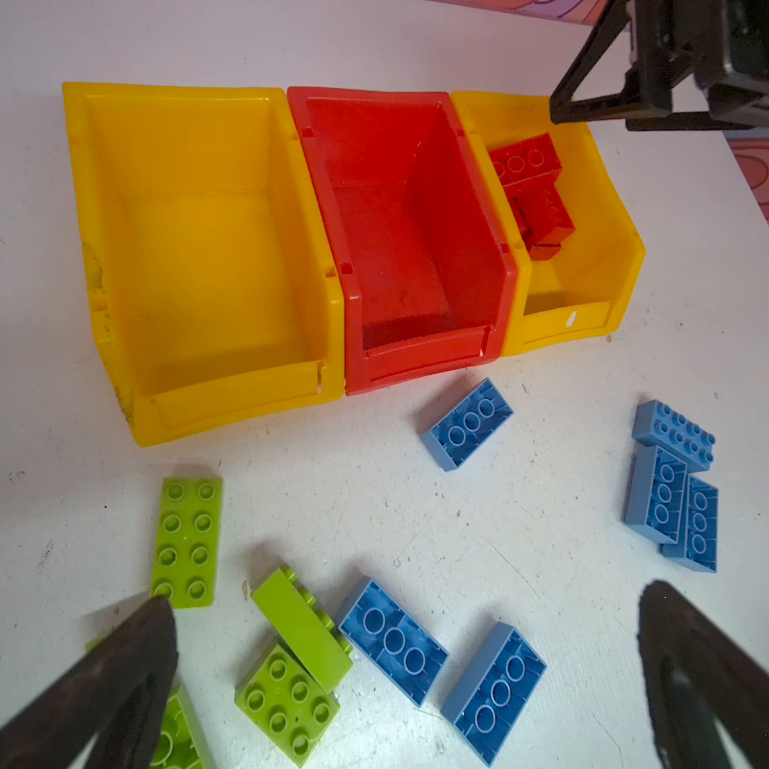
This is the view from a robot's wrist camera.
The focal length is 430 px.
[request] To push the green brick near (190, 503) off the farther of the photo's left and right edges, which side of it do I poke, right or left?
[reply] left
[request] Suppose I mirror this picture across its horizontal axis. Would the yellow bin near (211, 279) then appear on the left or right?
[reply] left
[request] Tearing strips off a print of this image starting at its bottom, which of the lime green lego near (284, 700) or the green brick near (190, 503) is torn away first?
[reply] the lime green lego
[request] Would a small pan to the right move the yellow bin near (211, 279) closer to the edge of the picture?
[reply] yes
